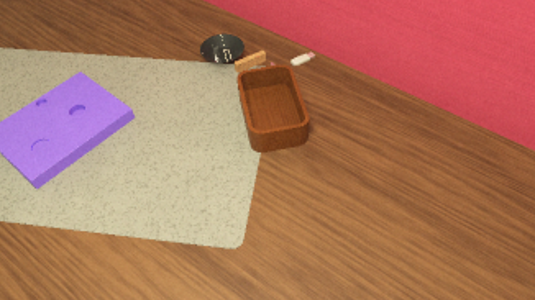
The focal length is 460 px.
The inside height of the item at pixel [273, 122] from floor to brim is 3.9 centimeters.
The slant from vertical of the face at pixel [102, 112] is 90°.
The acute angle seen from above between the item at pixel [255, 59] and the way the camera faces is 61°.
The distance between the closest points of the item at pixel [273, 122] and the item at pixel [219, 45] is 6.0 centimeters.
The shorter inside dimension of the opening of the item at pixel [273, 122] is 8.0 centimeters.
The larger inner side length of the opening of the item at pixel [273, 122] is 12.9 centimeters.
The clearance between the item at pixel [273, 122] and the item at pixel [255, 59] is 4.6 centimeters.
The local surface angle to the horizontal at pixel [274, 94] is 1°.
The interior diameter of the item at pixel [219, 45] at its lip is 7.8 centimeters.
